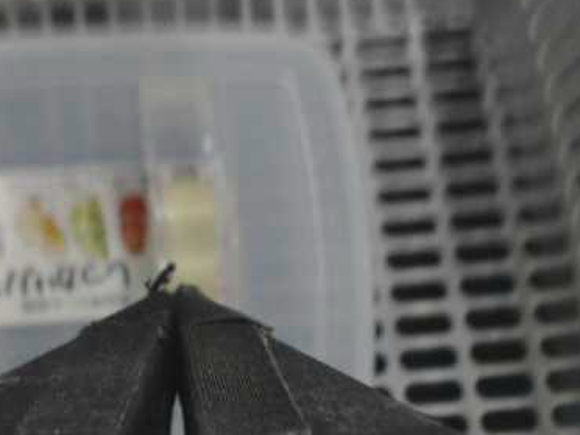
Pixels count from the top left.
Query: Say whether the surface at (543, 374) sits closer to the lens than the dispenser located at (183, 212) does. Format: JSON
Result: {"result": false}
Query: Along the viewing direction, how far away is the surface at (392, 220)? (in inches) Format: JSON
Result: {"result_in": 17.2}
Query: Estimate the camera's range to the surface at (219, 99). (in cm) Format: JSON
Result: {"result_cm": 36.2}
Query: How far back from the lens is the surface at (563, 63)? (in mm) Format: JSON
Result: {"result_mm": 428}
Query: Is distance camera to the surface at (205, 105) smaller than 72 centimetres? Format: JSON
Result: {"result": true}
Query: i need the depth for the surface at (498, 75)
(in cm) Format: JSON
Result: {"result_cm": 46.0}
